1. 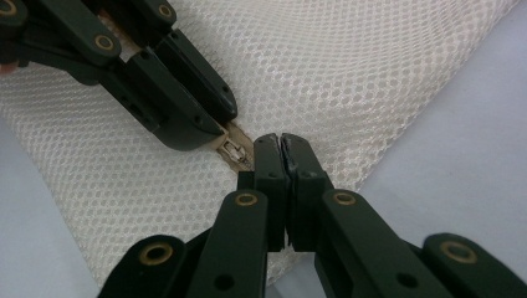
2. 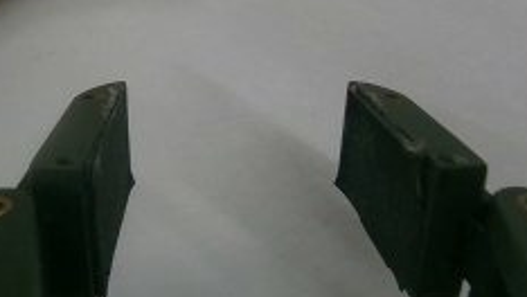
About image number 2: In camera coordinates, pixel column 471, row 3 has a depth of 6 inches.
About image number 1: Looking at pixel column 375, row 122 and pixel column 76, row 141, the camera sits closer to pixel column 375, row 122.
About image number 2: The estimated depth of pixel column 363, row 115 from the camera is 4 inches.
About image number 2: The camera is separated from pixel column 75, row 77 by 6 inches.
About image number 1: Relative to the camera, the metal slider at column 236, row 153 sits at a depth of 4 inches.
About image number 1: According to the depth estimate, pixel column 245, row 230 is 2 inches from the camera.
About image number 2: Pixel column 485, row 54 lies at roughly 5 inches from the camera.
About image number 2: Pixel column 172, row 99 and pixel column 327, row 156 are 2 inches apart.
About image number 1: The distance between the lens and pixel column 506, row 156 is 4 inches.
